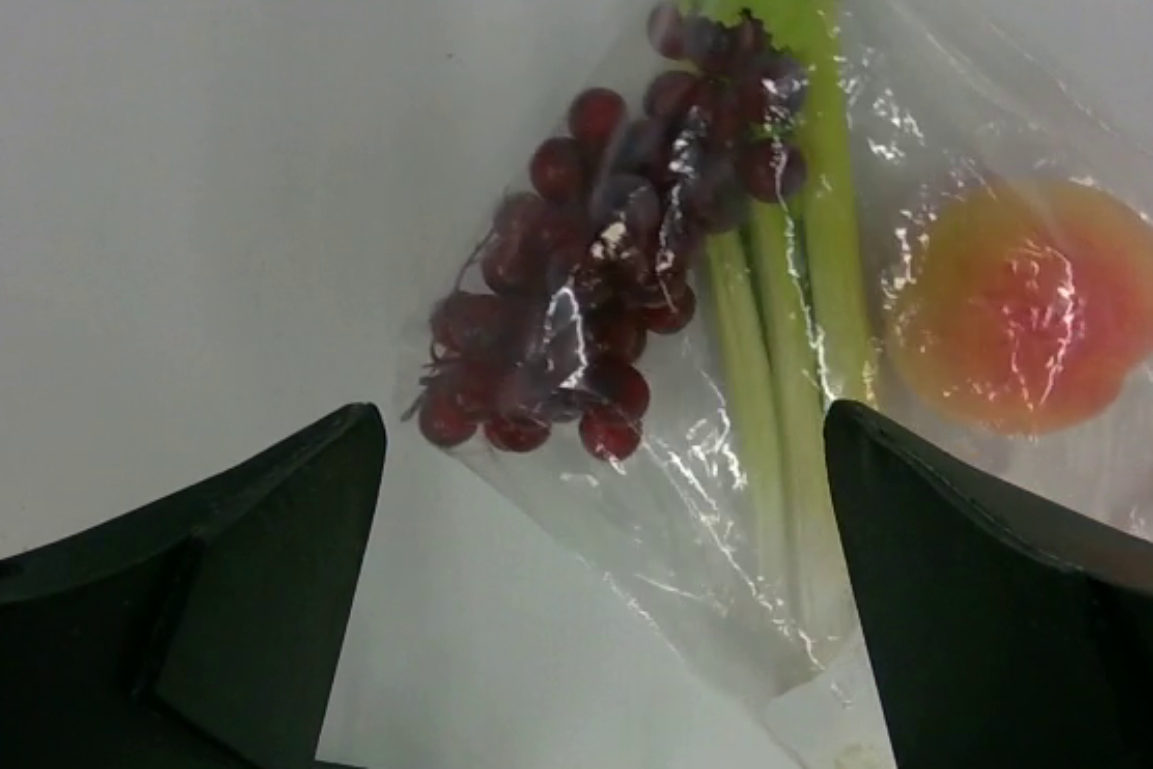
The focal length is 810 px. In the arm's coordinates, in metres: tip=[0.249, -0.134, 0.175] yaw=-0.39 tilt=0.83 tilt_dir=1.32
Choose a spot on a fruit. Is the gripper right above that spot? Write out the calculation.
Fruit: pixel (1033, 299)
Where the gripper would land: (669, 349)
Offset right in the picture ≈ 0.104 m
Offset up in the picture ≈ 0.020 m
Picture right, in the arm's axes = (cos(yaw), sin(yaw)) = (cos(-0.39), sin(-0.39)) = (0.925, -0.380)
Picture up, in the arm's axes = (-sin(yaw), cos(yaw)) = (0.380, 0.925)
Move = offset right · picture right + offset up · picture up = 0.104 · (0.925, -0.380) + 0.020 · (0.380, 0.925) = (0.104, -0.021) m
Goal = tip + move = (0.249, -0.134) + (0.104, -0.021) = (0.353, -0.155) m
Length of the move = √(0.104² + (-0.021)²) = 0.106 m
Lined up (within 0.02 m)? 0.106 ≥ 0.02, so no
